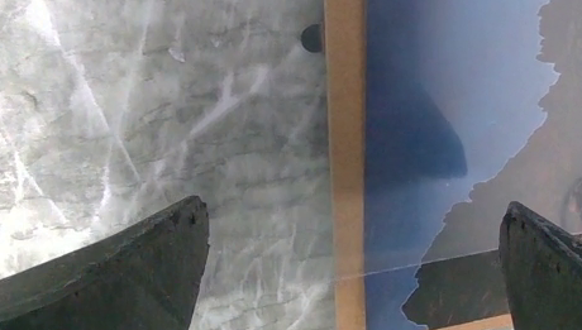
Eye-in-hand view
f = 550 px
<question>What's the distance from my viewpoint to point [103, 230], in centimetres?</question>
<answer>The depth is 15.8 cm.</answer>
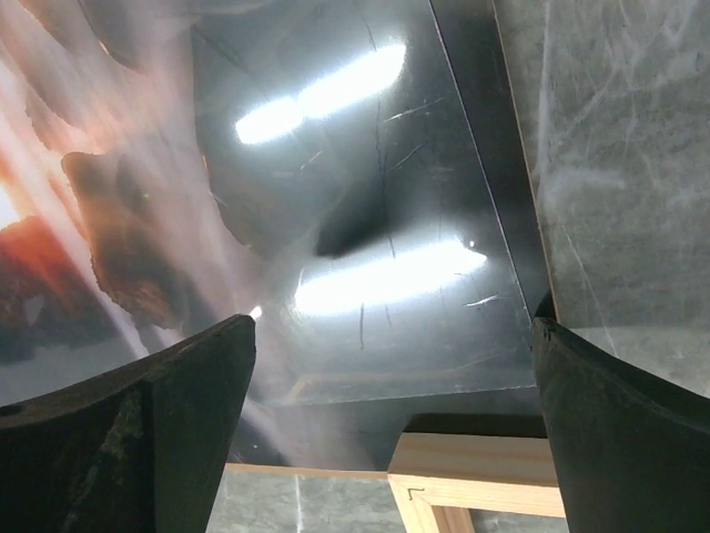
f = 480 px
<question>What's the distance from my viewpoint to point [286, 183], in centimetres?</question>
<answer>The depth is 15.7 cm.</answer>
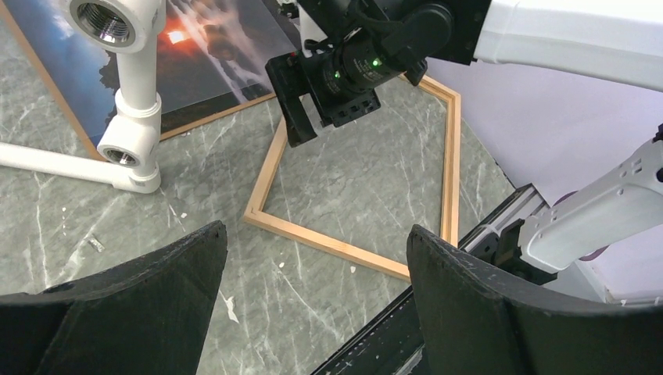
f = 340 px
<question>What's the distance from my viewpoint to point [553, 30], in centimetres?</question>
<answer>The depth is 23.5 cm.</answer>
